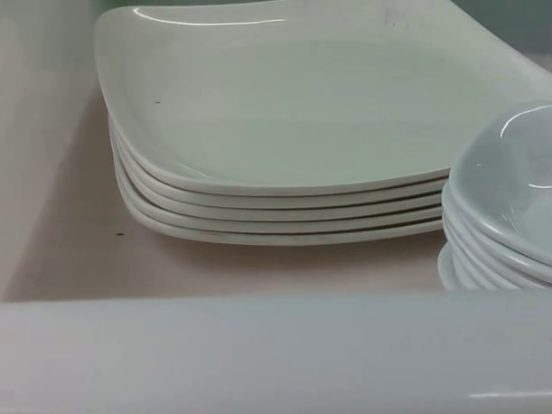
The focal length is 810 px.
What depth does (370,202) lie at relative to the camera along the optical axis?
1.206ft

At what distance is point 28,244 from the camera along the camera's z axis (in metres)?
0.417

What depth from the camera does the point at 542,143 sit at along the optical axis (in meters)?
0.352

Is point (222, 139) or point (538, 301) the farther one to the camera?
point (222, 139)

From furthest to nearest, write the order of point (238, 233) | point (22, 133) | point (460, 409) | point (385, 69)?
1. point (385, 69)
2. point (22, 133)
3. point (238, 233)
4. point (460, 409)

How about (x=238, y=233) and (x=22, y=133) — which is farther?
(x=22, y=133)

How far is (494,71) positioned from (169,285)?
0.768 ft

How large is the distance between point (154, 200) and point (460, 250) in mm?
140

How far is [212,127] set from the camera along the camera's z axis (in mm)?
453

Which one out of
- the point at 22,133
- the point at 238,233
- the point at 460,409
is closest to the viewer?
the point at 460,409

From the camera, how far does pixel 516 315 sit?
0.138m

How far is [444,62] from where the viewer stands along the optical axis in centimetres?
50.9

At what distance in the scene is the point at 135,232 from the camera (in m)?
0.423

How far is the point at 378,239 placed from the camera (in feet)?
1.333

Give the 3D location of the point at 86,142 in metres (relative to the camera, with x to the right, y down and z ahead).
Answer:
(-0.113, -0.039, 0.505)

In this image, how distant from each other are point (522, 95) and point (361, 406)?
0.355 m

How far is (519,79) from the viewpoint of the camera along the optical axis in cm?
46.1

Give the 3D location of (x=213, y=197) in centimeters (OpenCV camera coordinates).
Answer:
(-2.7, -0.4, 35.7)

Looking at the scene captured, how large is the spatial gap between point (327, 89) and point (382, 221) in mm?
145

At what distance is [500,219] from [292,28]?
271 millimetres

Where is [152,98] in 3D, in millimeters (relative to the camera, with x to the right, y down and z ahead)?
(-70, -62, 476)

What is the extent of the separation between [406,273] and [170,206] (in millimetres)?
115

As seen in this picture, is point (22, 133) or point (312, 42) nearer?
point (22, 133)
